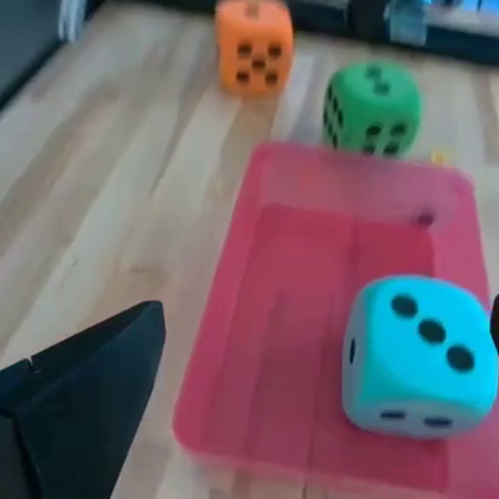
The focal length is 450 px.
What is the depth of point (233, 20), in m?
0.47
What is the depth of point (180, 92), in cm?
51.9
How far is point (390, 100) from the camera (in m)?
0.41
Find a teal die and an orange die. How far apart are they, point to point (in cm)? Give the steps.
Teal die: pixel (419, 373), depth ≈ 24.9 cm
Orange die: pixel (252, 21), depth ≈ 47.5 cm
Difference in the image plane ≈ 32.9 cm
Depth difference = 47.5 − 24.9 = 22.6 cm
Total distance = √(difference in the image plane² + depth difference²) = √(32.9² + 22.6²) = 39.9 cm
